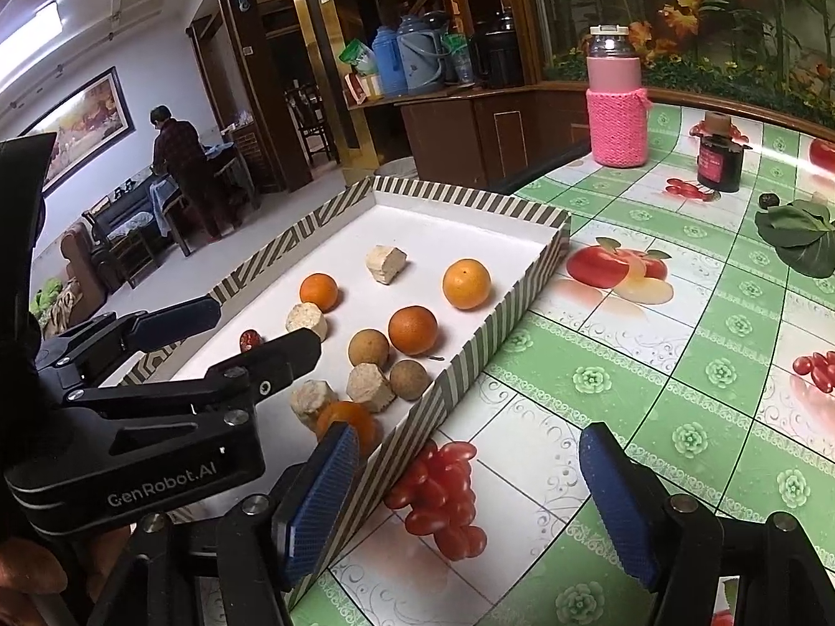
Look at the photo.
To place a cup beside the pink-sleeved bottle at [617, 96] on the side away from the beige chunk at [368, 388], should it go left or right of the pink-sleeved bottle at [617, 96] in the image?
right
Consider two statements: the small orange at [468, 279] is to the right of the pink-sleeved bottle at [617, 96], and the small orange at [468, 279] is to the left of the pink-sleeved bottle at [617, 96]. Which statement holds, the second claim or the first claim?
the second claim
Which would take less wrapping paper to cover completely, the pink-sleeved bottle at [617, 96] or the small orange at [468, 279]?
the small orange
